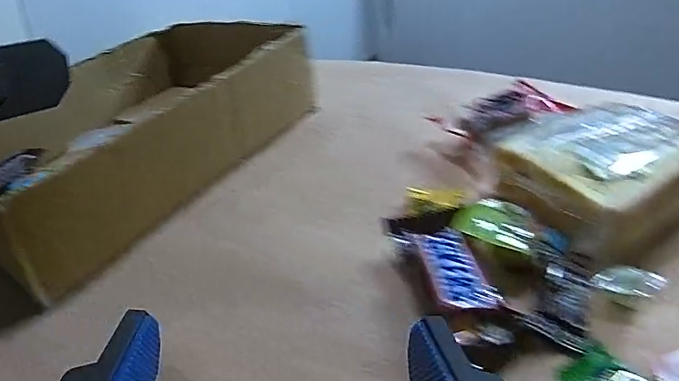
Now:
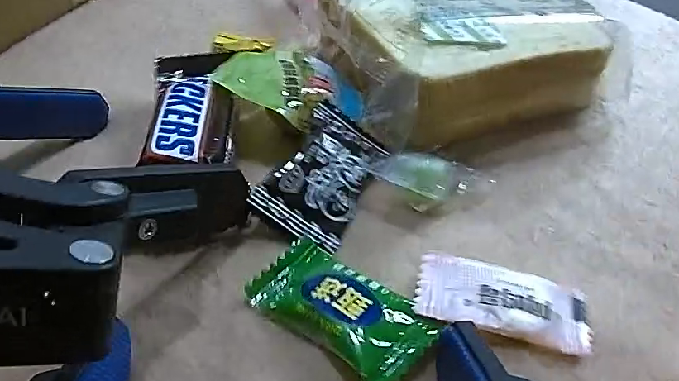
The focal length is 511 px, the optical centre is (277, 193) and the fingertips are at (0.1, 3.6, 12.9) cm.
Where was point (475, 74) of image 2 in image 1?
[641, 200]
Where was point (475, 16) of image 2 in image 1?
[624, 154]
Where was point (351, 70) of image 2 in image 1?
[545, 211]
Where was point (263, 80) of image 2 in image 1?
[491, 230]
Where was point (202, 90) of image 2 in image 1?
[454, 246]
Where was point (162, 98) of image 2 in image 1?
[418, 257]
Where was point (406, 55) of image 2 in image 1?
[596, 195]
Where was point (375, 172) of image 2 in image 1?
[598, 286]
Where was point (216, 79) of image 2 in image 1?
[461, 235]
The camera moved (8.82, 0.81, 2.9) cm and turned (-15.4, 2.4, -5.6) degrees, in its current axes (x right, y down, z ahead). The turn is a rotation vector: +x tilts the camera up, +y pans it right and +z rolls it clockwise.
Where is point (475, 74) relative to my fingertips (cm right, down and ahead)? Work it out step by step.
Same point in image 1: (641, 200)
Lens distortion: too large to triangulate
Estimated depth ≈ 15.6 cm
Right of the camera ≈ 6.5 cm
Down from the camera ≈ -3.9 cm
From the fingertips = (right, down, depth) − fingertips = (6.5, -3.9, 15.6) − (0.1, 3.6, 12.9) = (6.4, -7.5, 2.7) cm
Between the fingers? no
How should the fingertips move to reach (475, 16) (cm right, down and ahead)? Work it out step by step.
Same point in image 1: (624, 154)
Lens distortion: too large to triangulate
Estimated depth ≈ 17.5 cm
Right of the camera ≈ 7.5 cm
Down from the camera ≈ -6.7 cm
From the fingertips = (right, down, depth) − fingertips = (7.5, -6.7, 17.5) − (0.1, 3.6, 12.9) = (7.4, -10.3, 4.6) cm
Between the fingers? no
